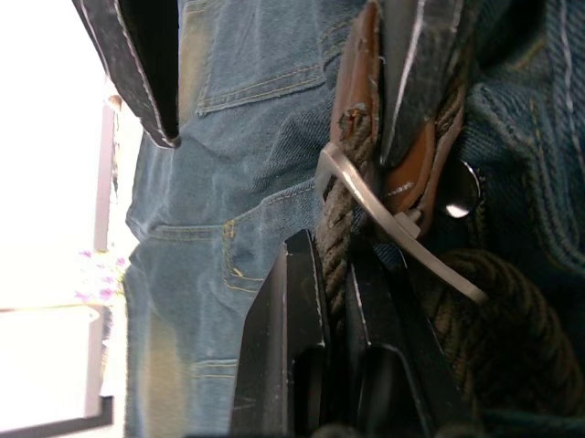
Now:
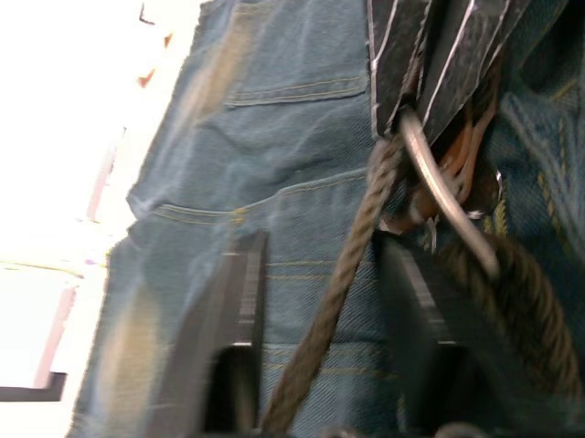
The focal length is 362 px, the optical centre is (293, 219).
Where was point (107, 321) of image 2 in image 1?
[135, 346]
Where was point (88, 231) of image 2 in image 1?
[96, 262]
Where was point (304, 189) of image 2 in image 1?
[285, 196]
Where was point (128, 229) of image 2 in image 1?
[132, 256]
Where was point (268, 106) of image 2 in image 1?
[236, 109]
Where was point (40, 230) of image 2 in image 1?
[50, 271]
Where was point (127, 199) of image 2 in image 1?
[127, 222]
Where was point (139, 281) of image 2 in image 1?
[153, 305]
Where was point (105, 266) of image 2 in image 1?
[121, 293]
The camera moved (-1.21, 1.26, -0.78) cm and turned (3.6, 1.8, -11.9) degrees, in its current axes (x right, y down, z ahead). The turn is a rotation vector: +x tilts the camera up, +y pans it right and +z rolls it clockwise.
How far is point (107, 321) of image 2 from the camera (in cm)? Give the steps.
Match in image 1: (135, 346)
Lens distortion: small
Without the rotation = (135, 346) rotated by (-3.6, -1.8, 11.9) degrees = (91, 336)
Shift in x = 91 − 107 = -16 px
Pixels from centre = 91 − 293 = -202 px
Depth = (focal length × move right − pixels from centre × move ahead) ÷ shift = (362 × (-1.21) − (-202) × (-0.78)) ÷ (-16) = (-438.02 − 157.56) ÷ (-16) = -595.58 ÷ (-16) = 37.2 cm
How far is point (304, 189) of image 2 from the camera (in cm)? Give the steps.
Match in image 1: (285, 196)
Lens distortion: small
Without the rotation = (285, 196) rotated by (-3.6, -1.8, 11.9) degrees = (276, 216)
Shift in x = 276 − 304 = -28 px
Pixels from centre = 276 − 293 = -17 px
Depth = (focal length × move right − pixels from centre × move ahead) ÷ shift = (362 × (-1.21) − (-17) × (-0.78)) ÷ (-28) = (-438.02 − 13.26) ÷ (-28) = -451.28 ÷ (-28) = 16.1 cm
